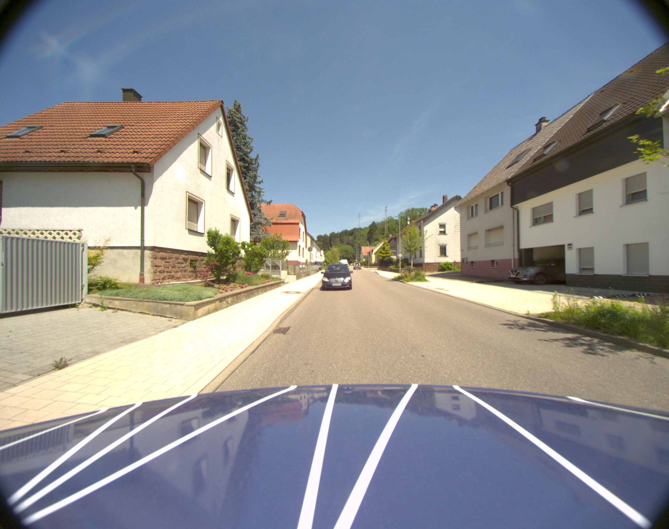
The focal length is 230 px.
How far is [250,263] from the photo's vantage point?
12871 mm

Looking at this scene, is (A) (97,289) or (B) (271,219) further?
(B) (271,219)

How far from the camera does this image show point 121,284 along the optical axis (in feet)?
24.8

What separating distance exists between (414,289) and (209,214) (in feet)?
38.3

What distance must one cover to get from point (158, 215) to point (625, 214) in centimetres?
1805

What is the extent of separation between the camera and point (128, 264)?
758 centimetres

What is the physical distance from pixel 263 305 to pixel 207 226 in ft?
16.2

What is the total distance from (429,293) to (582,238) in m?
7.77

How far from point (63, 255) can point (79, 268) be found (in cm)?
51

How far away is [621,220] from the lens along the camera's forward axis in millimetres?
9891

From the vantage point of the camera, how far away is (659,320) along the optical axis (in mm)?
4738

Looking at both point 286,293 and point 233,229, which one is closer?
point 286,293

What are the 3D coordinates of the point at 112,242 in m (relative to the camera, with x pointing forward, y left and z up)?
(7.53, 7.14, 0.78)

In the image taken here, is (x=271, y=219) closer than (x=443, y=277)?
No

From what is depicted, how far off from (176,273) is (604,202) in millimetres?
18324

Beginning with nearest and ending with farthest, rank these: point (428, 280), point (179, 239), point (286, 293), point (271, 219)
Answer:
point (179, 239) < point (286, 293) < point (428, 280) < point (271, 219)

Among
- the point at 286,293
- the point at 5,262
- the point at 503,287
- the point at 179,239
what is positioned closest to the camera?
the point at 5,262

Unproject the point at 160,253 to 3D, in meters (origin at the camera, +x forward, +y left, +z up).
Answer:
(8.00, 5.98, 0.48)

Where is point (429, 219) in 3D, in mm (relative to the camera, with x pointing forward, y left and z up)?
(32671, -13074, 6580)

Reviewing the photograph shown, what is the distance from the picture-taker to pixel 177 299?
618 cm

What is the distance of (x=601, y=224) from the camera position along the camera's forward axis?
1066 cm

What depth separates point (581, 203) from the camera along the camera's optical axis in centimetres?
1169

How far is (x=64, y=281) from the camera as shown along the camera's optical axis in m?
5.22
